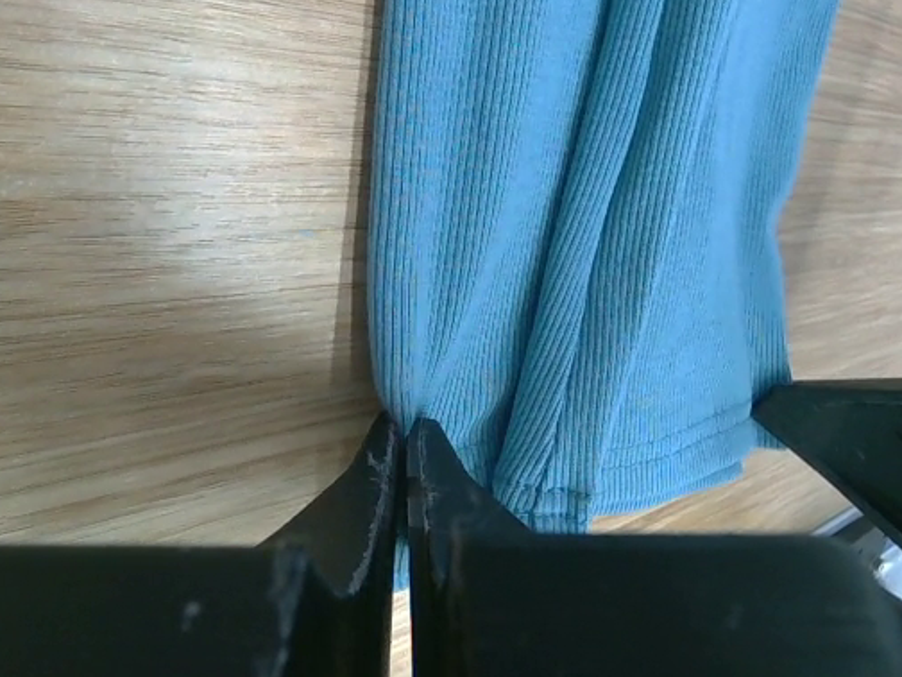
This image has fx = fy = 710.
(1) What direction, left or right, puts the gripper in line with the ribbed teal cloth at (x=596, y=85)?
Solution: Right.
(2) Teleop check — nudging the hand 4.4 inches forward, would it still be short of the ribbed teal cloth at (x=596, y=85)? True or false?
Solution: False.
